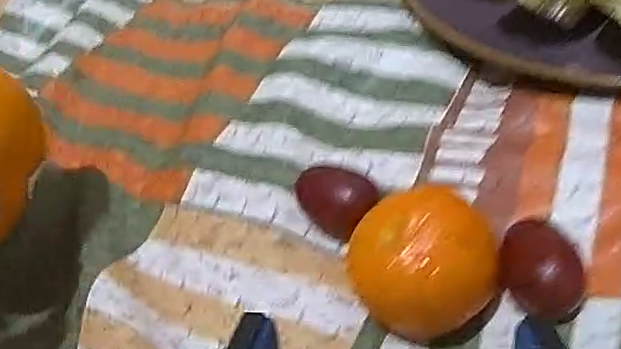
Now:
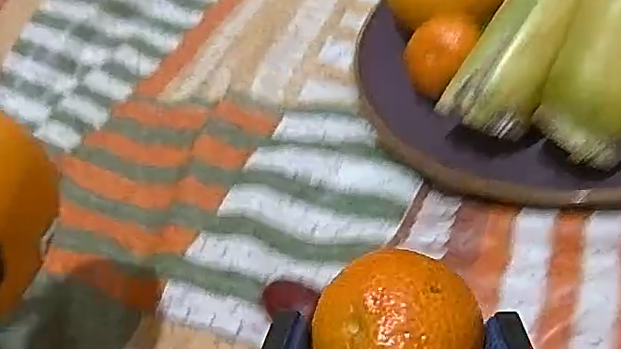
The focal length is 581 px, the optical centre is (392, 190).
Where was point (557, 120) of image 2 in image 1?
[614, 3]
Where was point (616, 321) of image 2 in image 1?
out of view
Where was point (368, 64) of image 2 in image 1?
out of view
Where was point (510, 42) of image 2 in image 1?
out of view
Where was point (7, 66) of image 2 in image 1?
out of view
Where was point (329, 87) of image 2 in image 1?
out of view
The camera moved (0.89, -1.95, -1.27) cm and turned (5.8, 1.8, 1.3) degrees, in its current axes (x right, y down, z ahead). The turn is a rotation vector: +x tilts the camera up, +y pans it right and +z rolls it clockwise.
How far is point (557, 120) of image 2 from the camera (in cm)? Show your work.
Match in image 1: (614, 3)
Lens distortion: too large to triangulate
Depth ~ 18.5 cm
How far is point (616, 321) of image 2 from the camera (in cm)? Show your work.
Match in image 1: out of view, so can't triangulate
Depth ~ 16.0 cm
